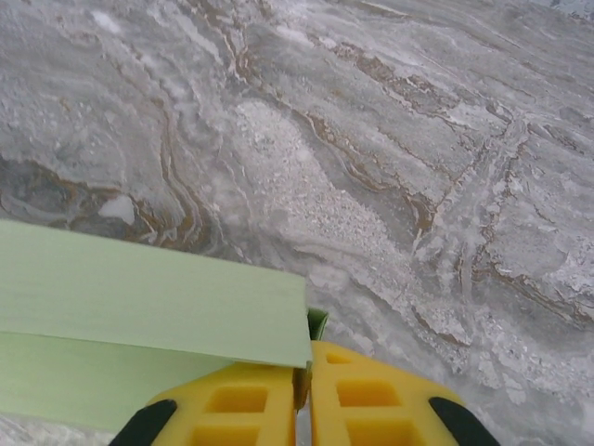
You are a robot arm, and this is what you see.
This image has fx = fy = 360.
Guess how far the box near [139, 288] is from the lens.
~3.4 in.
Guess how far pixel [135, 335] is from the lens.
~3.0 in.
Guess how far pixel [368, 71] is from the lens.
~12.6 in.
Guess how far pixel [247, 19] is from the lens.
~12.8 in.
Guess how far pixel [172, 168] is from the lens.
~9.4 in.
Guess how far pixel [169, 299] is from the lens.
~3.4 in.
